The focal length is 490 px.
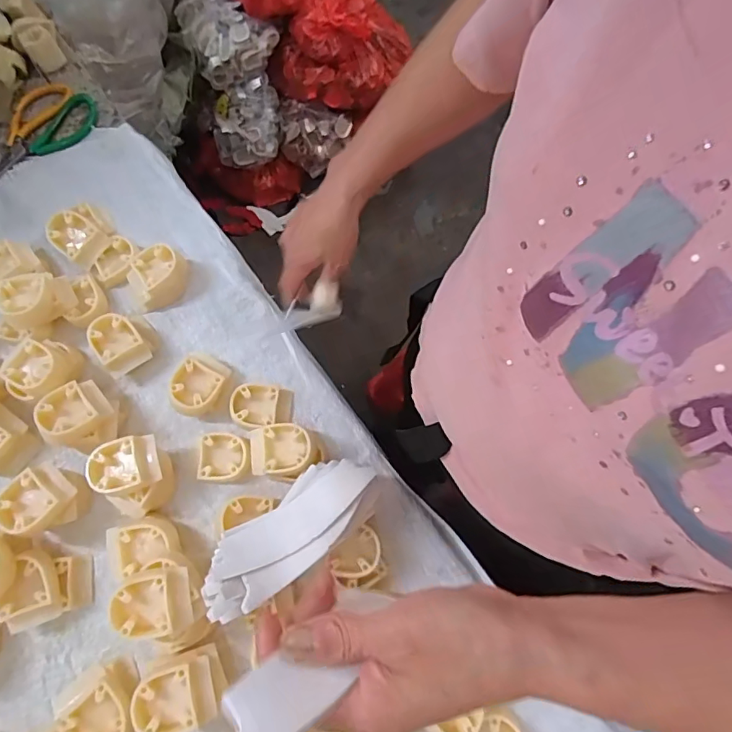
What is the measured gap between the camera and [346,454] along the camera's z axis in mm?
504

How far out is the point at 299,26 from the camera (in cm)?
112.2

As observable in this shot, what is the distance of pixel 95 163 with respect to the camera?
0.564m

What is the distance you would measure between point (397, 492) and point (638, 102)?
0.394 metres

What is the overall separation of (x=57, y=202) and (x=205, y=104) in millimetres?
865

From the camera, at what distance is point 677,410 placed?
0.623 feet

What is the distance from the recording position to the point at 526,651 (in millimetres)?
216

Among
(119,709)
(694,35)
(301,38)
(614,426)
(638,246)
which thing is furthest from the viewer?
(301,38)

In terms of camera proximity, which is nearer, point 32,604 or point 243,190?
point 32,604

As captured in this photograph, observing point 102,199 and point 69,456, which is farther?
point 102,199

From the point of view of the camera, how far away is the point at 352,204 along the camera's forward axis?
0.421 m

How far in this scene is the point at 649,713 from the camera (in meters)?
0.226

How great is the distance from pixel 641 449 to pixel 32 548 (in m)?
0.489

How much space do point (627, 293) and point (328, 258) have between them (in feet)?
0.982

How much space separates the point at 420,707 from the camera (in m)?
0.207

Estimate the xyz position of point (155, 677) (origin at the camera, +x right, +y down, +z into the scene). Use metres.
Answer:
(-0.170, 0.246, 0.376)

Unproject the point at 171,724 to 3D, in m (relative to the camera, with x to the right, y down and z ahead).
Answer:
(-0.156, 0.281, 0.376)

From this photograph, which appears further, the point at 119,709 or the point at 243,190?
the point at 243,190

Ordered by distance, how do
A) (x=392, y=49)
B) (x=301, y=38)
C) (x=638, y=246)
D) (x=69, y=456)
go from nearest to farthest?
(x=638, y=246), (x=69, y=456), (x=301, y=38), (x=392, y=49)

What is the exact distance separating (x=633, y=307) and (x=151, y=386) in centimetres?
44.6

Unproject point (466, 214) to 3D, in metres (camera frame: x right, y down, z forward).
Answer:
(0.284, -0.458, 1.511)

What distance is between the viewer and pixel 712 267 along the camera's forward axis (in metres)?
0.176

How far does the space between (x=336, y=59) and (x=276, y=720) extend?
131.9 centimetres
